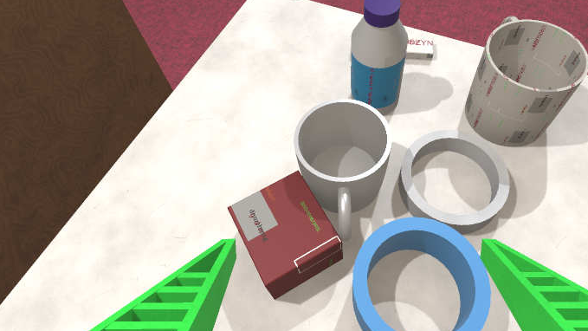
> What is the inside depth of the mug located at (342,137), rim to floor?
0.065 m
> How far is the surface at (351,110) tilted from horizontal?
89 deg
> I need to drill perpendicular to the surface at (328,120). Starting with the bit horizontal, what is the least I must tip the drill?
1 deg
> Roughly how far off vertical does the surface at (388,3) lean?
90 deg
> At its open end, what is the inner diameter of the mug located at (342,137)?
0.072 m
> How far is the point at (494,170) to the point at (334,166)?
0.145 m
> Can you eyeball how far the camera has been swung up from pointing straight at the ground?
29 deg
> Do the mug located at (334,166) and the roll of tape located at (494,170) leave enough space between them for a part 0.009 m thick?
yes
